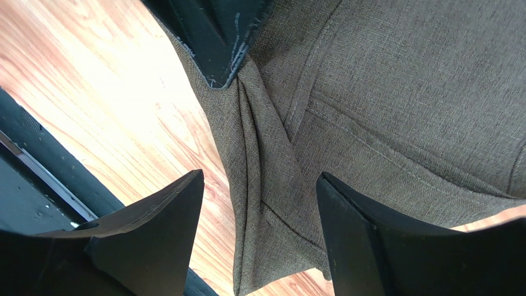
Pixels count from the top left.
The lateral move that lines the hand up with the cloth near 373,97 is 8.0 centimetres right.
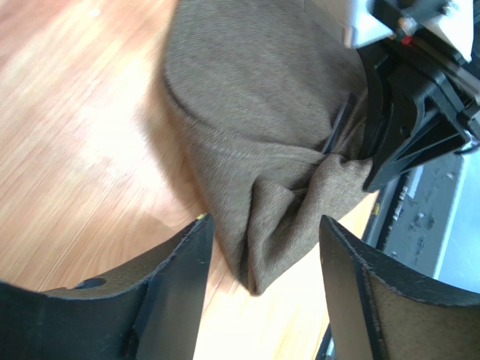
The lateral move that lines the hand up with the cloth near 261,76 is 0.4 centimetres left.
